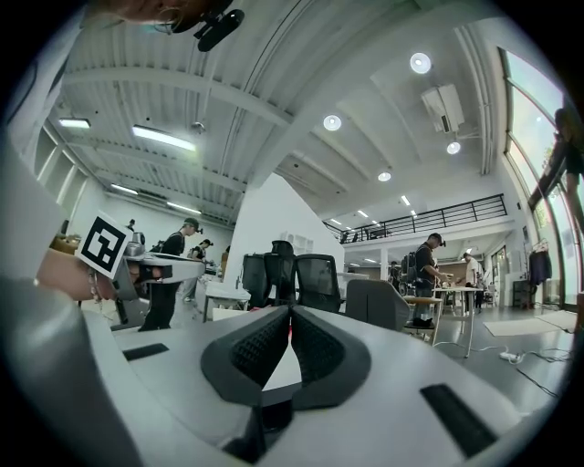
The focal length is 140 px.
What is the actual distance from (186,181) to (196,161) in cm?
109.7

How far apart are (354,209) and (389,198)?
177.9cm

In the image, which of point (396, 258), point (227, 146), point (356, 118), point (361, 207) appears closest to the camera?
point (227, 146)

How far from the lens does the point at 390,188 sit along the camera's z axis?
536.0cm

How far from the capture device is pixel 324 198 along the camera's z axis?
7.85 metres

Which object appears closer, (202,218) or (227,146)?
(227,146)

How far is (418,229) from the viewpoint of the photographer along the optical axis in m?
4.63

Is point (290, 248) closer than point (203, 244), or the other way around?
point (290, 248)

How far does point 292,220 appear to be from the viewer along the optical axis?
381.0 centimetres

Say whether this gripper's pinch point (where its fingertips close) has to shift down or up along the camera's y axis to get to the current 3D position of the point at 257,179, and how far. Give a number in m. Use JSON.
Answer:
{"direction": "up", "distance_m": 1.100}

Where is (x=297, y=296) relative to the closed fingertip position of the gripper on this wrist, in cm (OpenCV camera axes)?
(6.8, 61.1, 134.9)

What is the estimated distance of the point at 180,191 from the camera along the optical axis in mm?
3434

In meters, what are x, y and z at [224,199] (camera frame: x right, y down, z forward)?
(-2.013, -1.110, 3.753)

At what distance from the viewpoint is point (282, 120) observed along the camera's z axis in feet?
4.29

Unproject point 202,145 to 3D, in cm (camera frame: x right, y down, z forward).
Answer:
(-154.1, -156.4, 185.5)

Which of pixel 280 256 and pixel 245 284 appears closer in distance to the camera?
pixel 280 256

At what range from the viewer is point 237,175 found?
266.5 centimetres

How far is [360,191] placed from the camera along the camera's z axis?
258.10 inches

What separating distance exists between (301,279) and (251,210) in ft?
6.19

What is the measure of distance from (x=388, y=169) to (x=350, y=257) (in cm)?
468.1

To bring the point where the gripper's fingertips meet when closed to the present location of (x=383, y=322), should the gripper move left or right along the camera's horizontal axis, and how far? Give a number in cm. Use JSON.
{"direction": "right", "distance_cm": 53.3}

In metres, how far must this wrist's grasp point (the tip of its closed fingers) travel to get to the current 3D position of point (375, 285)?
0.81

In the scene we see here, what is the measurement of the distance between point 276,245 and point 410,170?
6.72m

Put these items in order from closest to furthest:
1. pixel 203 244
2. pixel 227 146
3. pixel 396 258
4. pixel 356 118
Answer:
pixel 227 146, pixel 203 244, pixel 356 118, pixel 396 258

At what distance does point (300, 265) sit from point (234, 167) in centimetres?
231.8

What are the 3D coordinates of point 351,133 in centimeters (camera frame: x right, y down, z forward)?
(224.9, -391.9, 427.6)

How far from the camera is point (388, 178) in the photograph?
4.61 m
